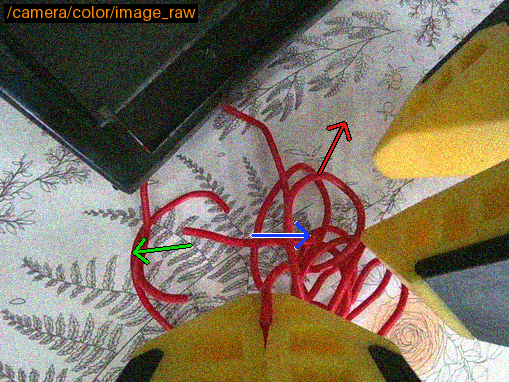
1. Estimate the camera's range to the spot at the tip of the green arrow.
13.1 cm
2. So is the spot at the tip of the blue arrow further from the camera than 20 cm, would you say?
no
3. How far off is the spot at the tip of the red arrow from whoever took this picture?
15.5 cm
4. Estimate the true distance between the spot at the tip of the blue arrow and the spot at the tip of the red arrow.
5.6 cm
